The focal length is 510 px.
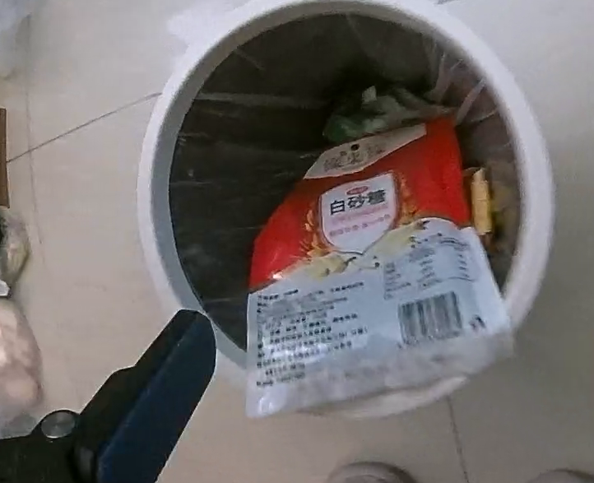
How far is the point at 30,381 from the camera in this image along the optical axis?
744mm

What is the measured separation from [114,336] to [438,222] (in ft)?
1.746

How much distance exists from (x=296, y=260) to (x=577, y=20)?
13.02 inches

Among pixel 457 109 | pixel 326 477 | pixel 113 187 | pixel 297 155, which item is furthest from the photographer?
pixel 113 187

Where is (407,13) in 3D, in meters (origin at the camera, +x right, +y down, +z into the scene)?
(0.048, -0.104, 0.211)

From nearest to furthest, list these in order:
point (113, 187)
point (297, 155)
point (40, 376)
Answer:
point (297, 155)
point (113, 187)
point (40, 376)

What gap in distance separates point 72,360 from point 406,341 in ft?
2.081

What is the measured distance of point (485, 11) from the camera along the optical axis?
0.408m

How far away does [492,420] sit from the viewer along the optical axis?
45.2cm

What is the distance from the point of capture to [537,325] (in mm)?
423

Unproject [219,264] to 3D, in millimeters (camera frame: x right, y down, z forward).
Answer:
(-49, 15, 318)

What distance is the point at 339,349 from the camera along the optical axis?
0.784ft

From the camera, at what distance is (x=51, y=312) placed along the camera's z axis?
2.324 ft

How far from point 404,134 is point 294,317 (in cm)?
13.2

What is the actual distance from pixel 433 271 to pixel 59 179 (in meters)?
0.604

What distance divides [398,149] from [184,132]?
131 millimetres

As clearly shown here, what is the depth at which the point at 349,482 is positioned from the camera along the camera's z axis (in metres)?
0.512

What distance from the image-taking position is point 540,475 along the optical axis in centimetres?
43.7

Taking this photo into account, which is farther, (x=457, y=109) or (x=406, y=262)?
(x=457, y=109)

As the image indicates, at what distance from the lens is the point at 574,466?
0.422m

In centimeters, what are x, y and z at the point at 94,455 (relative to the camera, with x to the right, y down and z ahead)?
(-3.8, 3.8, 8.0)

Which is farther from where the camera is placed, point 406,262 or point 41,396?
point 41,396

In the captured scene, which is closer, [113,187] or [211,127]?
[211,127]
